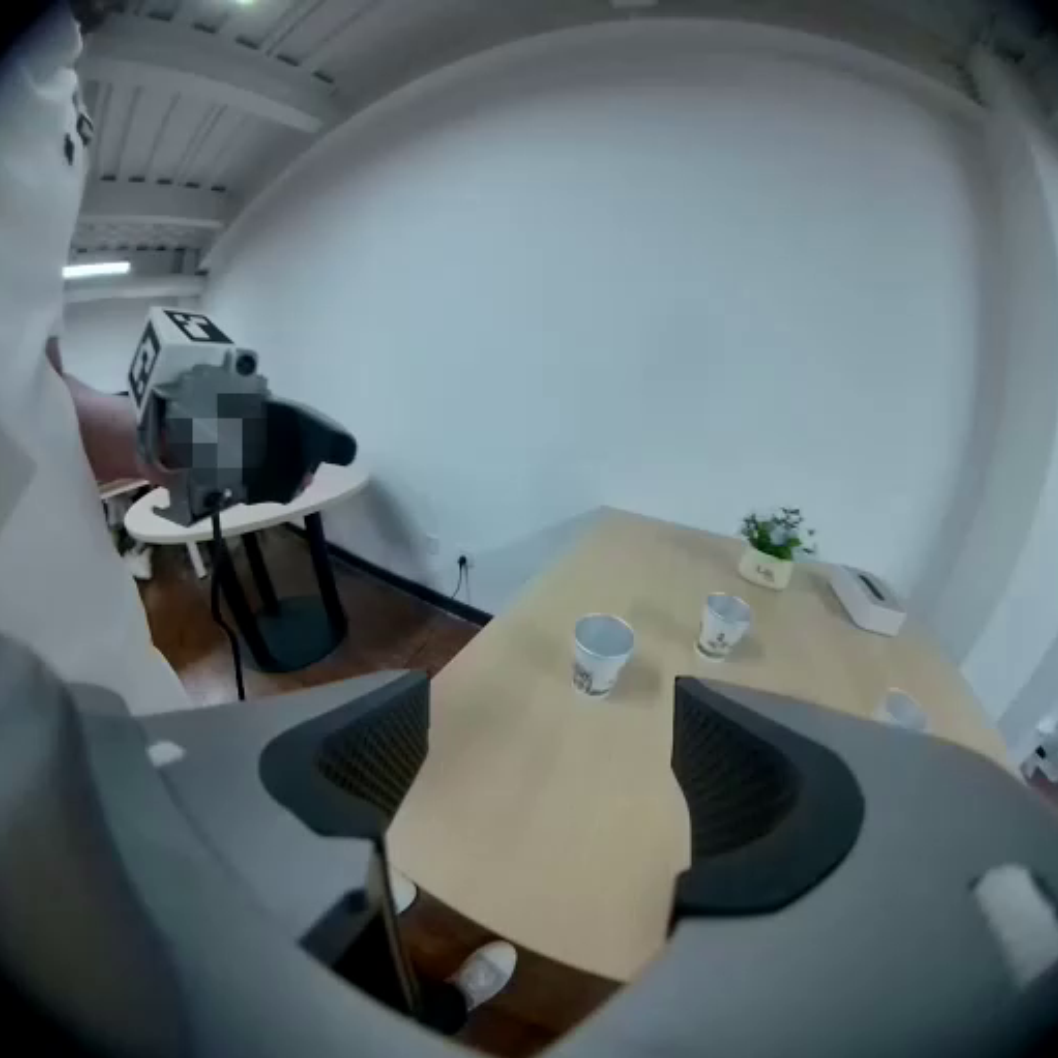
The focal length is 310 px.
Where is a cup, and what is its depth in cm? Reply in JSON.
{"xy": [605, 642], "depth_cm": 39.7}
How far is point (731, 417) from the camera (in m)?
0.78
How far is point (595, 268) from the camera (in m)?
0.80
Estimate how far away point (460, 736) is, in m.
0.31
